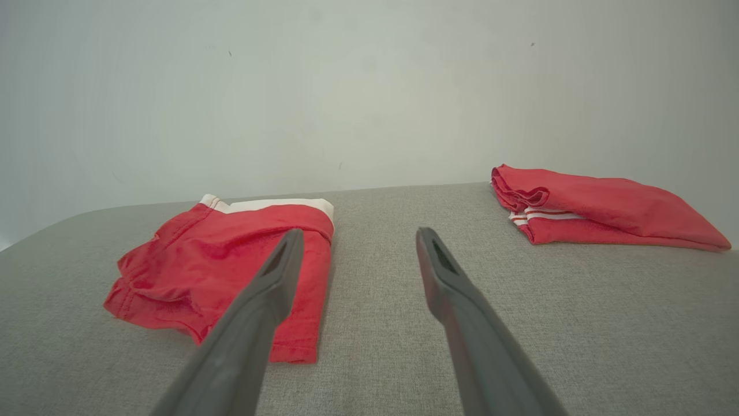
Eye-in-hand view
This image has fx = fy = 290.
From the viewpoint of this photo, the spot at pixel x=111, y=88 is 591 mm away.
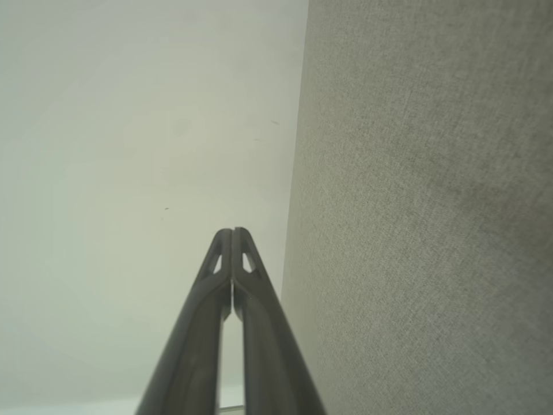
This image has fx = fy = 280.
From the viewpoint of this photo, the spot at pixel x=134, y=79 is 444 mm away.
